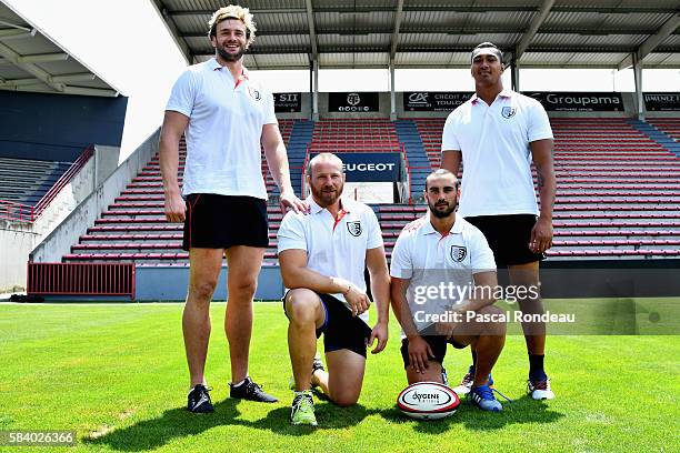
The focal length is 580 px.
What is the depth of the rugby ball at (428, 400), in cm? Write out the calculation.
Edge pixels: (396, 400), (459, 400)
Physical size ≈ 29.8 cm
Apparent size = 459 − 396 = 63 px
Distance = focal length × physical size / apparent size = 580 × 29.8 / 63 = 274.3 cm
